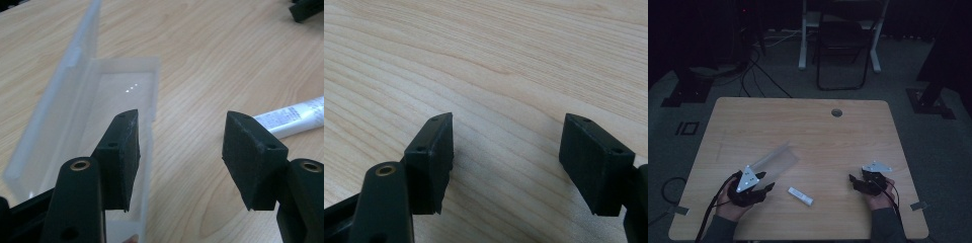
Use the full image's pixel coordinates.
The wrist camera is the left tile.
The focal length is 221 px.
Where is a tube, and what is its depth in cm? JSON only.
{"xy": [302, 115], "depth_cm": 17.9}
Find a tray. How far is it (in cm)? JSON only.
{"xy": [119, 91], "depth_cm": 24.0}
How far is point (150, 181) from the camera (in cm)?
17.7
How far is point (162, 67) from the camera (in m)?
0.259
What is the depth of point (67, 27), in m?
0.332
